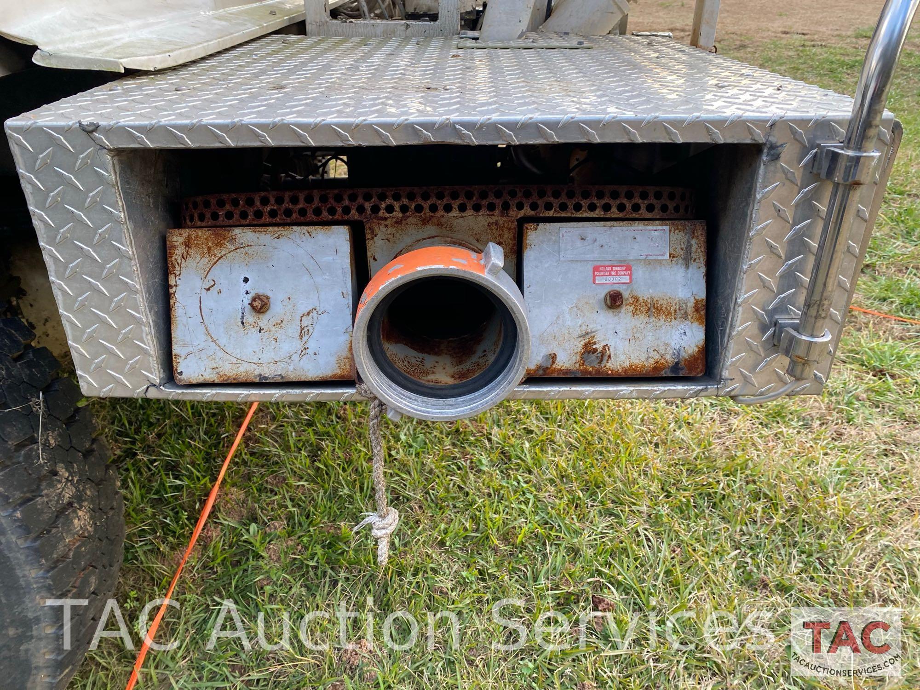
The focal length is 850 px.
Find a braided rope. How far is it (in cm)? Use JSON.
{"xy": [377, 454], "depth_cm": 104.4}
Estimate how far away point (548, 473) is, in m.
1.365
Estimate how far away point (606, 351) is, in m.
0.971
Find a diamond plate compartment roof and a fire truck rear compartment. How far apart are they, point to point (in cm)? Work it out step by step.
Diamond plate compartment roof: pixel (439, 99), depth ≈ 92.3 cm
Fire truck rear compartment: pixel (392, 203), depth ≈ 97.3 cm
Offset across the image ≈ 11.8 cm
Depth offset = 97.3 − 92.3 = 5.0 cm
Distance = √(offset across the image² + depth offset²) = √(11.8² + 5.0²) = 12.8 cm
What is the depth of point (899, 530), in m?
1.248
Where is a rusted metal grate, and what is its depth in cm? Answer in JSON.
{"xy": [436, 203], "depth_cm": 97.4}
